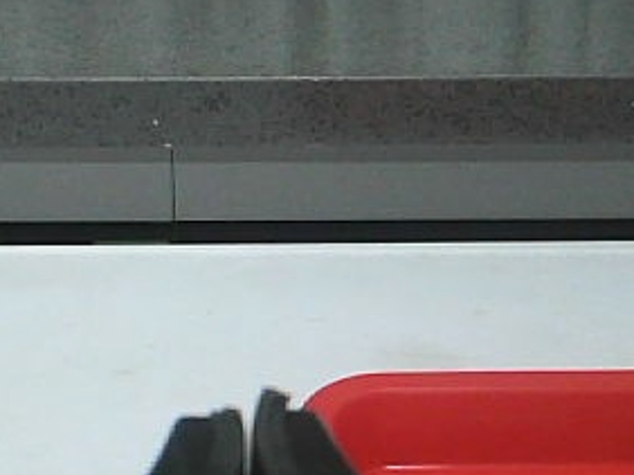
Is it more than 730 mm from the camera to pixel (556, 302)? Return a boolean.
False

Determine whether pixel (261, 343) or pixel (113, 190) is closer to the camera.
Pixel (261, 343).

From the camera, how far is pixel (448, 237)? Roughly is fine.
649 mm.

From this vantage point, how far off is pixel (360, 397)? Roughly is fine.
432 mm.

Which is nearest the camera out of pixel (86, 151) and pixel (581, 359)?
Pixel (581, 359).

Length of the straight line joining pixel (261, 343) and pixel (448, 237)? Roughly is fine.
166 mm.

